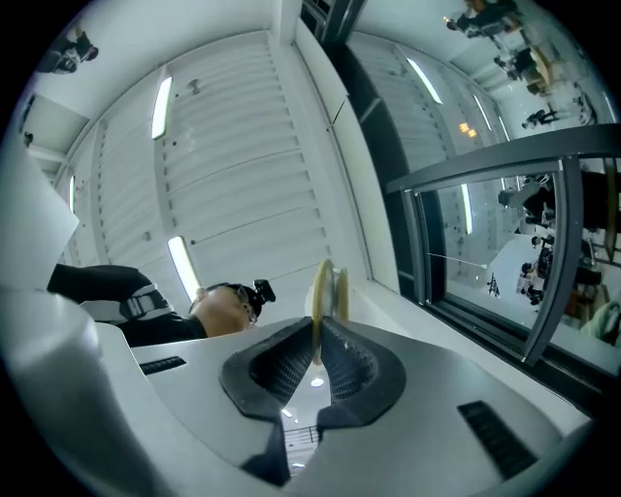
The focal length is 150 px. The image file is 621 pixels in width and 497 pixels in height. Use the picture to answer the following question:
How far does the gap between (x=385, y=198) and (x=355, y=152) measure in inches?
19.30

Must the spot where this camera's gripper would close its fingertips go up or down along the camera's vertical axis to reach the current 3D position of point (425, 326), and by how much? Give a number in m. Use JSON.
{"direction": "down", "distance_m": 0.469}

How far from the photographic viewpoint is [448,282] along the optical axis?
823 mm

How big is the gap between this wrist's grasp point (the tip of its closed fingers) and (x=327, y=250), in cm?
173.5

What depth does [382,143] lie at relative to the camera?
95.0 centimetres

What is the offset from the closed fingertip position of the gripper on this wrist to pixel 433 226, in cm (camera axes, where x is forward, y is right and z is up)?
(66.3, 73.9, 18.6)

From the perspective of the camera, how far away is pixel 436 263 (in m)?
0.814

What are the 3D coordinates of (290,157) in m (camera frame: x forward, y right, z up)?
(1.591, -0.306, 1.087)

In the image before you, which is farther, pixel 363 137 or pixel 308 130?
pixel 308 130

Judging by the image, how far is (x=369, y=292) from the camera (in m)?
1.406

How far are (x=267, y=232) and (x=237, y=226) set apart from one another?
0.368m

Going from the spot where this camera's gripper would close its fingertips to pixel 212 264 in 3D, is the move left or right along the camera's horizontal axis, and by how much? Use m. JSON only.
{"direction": "left", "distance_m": 1.267}

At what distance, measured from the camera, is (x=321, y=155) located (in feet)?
4.424

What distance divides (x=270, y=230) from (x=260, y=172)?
70.6 cm

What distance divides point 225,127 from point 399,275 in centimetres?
254.6

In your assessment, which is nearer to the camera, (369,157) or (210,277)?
(369,157)

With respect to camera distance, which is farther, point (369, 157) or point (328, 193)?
point (328, 193)

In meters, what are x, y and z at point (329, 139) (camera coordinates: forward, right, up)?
(1.331, 0.140, 1.142)

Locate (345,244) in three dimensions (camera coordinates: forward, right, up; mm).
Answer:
(1528, 316, 40)

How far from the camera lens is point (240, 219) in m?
1.589

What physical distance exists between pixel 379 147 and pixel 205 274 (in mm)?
2292

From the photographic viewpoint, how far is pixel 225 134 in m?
1.386

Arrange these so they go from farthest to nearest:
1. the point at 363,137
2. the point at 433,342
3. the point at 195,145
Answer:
the point at 195,145 > the point at 363,137 > the point at 433,342

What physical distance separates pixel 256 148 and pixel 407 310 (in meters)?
2.266

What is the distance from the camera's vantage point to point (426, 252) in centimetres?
81.8

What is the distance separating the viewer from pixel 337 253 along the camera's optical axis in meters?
1.693

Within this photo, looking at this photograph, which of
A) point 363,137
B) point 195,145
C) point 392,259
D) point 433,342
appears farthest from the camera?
point 195,145
